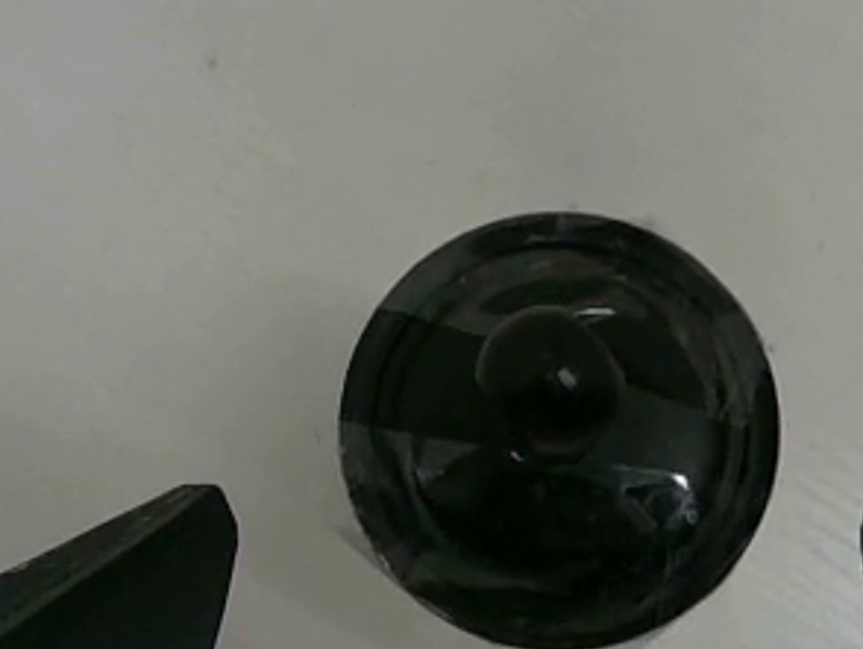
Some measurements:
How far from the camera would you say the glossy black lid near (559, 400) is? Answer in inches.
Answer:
6.0 inches
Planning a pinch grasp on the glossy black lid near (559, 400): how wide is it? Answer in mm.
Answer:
61 millimeters
